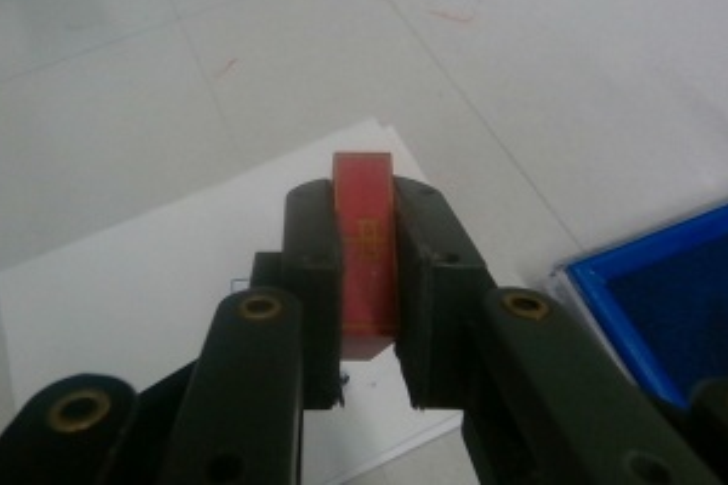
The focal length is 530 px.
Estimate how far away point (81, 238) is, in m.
0.193
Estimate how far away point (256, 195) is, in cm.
19.5
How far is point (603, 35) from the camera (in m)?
0.224
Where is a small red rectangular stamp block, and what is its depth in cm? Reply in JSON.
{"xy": [362, 241], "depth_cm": 9.3}
